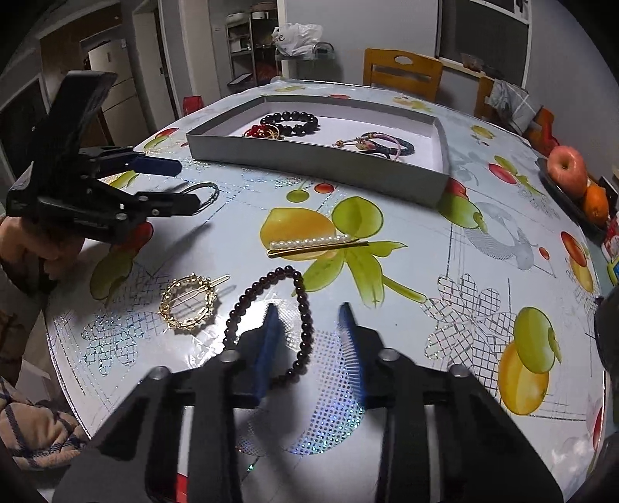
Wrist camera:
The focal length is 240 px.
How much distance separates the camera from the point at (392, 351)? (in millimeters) 78 millimetres
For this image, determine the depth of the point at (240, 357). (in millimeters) 77 millimetres
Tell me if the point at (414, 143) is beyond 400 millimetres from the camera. No
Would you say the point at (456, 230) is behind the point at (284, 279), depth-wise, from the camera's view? Yes
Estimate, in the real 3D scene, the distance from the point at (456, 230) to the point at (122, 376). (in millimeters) 273 millimetres
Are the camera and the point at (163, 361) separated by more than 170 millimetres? No
